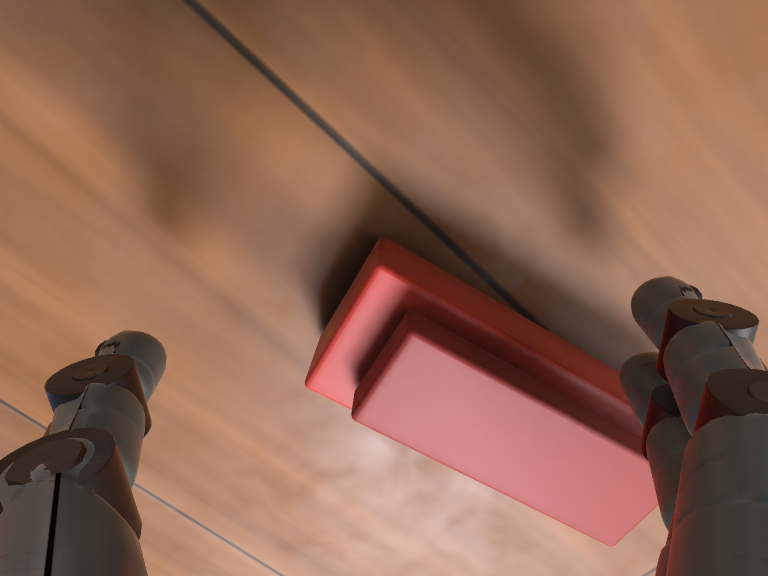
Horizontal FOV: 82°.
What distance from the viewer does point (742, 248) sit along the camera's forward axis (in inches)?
6.28

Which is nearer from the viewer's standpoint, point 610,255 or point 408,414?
point 408,414

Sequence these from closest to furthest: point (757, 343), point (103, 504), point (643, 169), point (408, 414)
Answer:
point (103, 504), point (408, 414), point (643, 169), point (757, 343)

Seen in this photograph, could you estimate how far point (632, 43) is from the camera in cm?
13.8

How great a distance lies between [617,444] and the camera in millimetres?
131

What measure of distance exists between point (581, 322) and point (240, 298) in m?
0.133

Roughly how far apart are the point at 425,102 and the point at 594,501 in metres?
0.138

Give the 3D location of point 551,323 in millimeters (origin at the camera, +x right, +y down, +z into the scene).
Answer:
(65, 14, 172)

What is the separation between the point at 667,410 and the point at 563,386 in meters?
0.041

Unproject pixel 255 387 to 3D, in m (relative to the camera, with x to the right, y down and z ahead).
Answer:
(-0.054, 0.042, 0.185)

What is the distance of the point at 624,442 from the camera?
132 mm

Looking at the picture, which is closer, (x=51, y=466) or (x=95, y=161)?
(x=51, y=466)

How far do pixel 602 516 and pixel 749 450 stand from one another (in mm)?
102

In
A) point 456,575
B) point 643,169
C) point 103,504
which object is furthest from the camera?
point 456,575

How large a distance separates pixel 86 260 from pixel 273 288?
0.071m

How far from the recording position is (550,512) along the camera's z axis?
0.140 metres

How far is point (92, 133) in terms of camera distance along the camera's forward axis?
0.151m

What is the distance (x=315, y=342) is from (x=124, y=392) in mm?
83

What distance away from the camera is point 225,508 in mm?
209

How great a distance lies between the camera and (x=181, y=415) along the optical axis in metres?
0.191

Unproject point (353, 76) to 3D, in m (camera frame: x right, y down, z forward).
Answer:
(-0.010, -0.068, 0.143)

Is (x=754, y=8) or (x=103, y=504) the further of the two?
(x=754, y=8)

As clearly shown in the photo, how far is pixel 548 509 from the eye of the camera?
0.140 m
